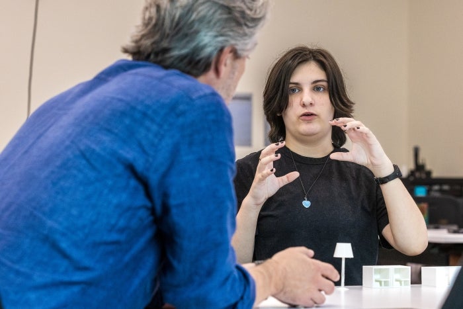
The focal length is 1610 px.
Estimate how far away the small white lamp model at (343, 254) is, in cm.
346.7
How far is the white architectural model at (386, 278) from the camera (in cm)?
353.7
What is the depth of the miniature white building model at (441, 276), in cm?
358.6
